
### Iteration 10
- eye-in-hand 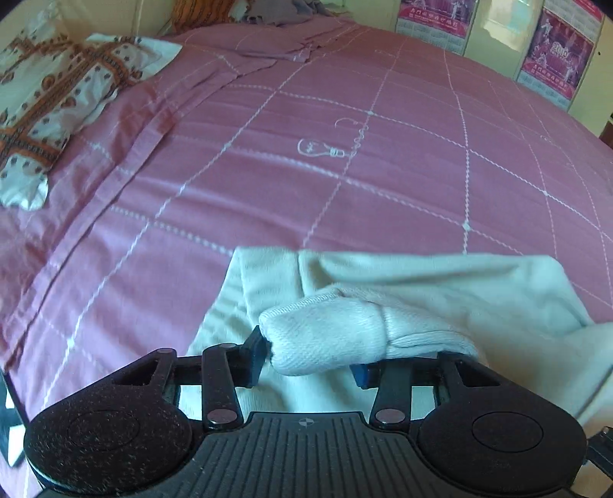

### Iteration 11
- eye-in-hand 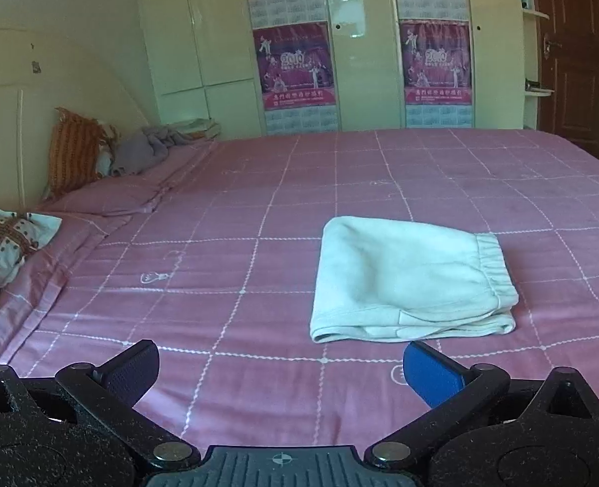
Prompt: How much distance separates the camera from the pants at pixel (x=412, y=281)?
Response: 516mm.

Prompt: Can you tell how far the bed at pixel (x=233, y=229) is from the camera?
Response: 755mm.

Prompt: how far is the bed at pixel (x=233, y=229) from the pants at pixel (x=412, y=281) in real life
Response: 390mm.

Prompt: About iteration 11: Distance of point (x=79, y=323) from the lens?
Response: 550mm.

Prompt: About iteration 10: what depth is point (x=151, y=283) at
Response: 217mm.

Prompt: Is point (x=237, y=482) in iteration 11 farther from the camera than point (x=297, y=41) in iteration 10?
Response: No.

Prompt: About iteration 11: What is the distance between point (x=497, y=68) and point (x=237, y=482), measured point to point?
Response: 2162mm.

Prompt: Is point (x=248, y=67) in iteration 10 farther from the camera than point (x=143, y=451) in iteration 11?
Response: Yes.

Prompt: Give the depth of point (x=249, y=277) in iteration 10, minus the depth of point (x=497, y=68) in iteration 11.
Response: -1455mm.

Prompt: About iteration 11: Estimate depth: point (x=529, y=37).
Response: 1858mm.

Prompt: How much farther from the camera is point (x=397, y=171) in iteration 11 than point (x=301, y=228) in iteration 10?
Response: 716mm.

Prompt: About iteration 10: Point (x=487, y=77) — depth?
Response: 641mm.

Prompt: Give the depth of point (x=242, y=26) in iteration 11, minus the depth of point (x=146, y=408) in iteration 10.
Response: 1607mm.

